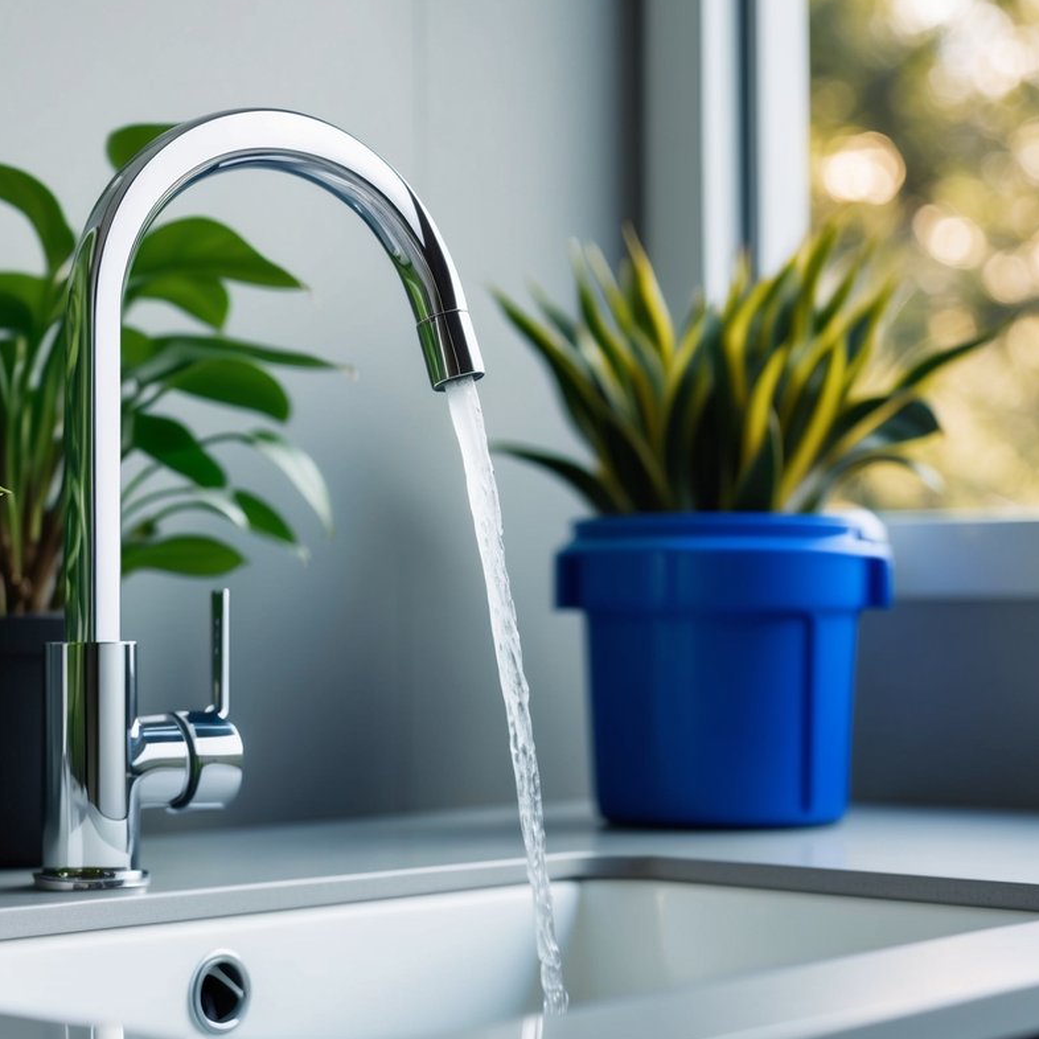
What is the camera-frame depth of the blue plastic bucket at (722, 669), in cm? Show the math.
Edge pixels: (555, 598), (892, 598)
Real span across the view ≈ 20.7 cm
Span in the image = 892 − 555 = 337 px
Focal length ≈ 1770 px
Depth = focal length × real span ÷ span in the image = 1770 × 20.7 ÷ 337 = 108.7 cm
